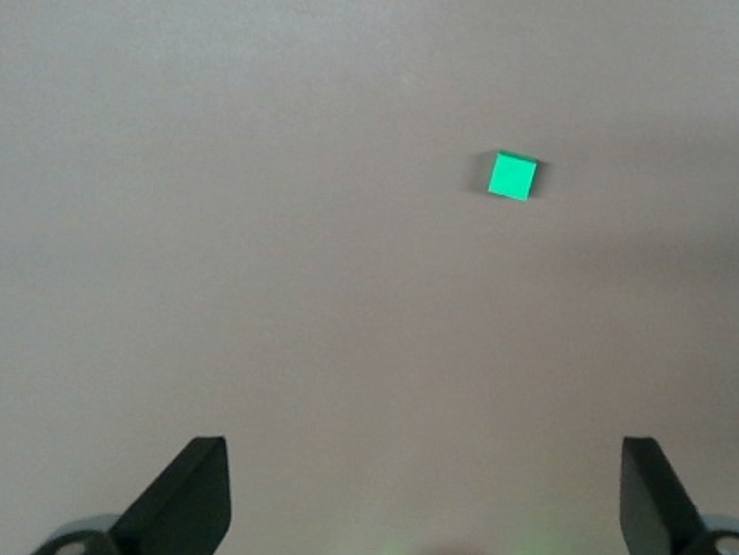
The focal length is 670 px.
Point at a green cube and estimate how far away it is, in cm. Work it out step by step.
Pixel: (514, 174)
Endpoints: (491, 171), (533, 181)
Span in the image = √((533 - 491)² + (181 - 171)²) = 43 px
Actual span ≈ 3.7 cm
Depth = focal length × actual span / span in the image = 670 × 3.7 / 43 = 57.7 cm
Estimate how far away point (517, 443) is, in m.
0.654
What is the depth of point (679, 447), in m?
0.642
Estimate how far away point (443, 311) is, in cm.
62.7
